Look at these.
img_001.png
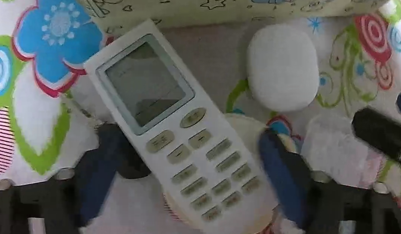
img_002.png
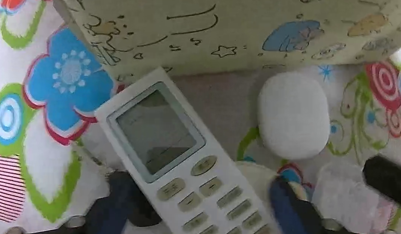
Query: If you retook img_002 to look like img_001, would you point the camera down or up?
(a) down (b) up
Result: (a) down
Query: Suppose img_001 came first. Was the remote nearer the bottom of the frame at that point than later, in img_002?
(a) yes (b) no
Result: (b) no
